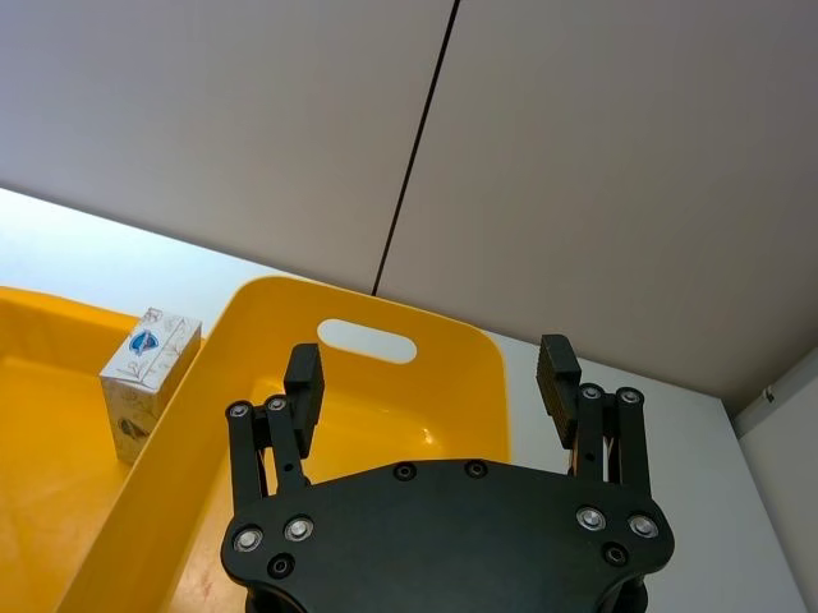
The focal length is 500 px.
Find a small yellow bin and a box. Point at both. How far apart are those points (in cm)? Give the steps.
Small yellow bin: at (436, 405), depth ≈ 43.0 cm
Box: at (143, 373), depth ≈ 29.3 cm
Offset across the image ≈ 18.4 cm
Depth offset = 43.0 − 29.3 = 13.7 cm
Total distance = √(offset across the image² + depth offset²) = √(18.4² + 13.7²) = 22.9 cm
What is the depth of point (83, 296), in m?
0.44
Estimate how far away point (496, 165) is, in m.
0.42
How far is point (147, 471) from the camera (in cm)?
25.5
